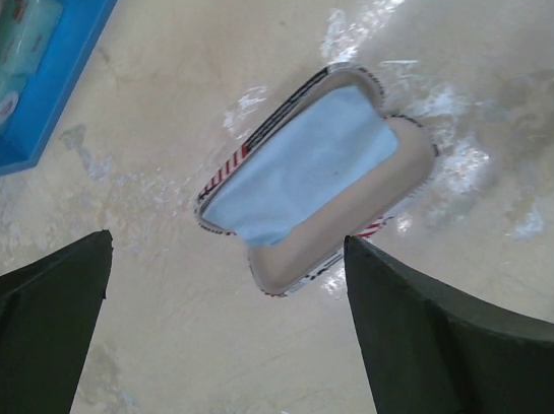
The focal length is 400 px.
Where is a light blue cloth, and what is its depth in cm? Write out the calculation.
Position in the image: (337, 139)
Edge pixels: (225, 227), (374, 111)
Size in pixels = √((374 − 225)² + (227 − 111)²) = 189 px
True size ≈ 13.9 cm
Distance from the camera = focal length × true size / size in pixels = 400 × 13.9 / 189 = 29.4 cm
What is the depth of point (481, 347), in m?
0.062
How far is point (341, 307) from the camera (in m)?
0.321
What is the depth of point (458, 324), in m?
0.069
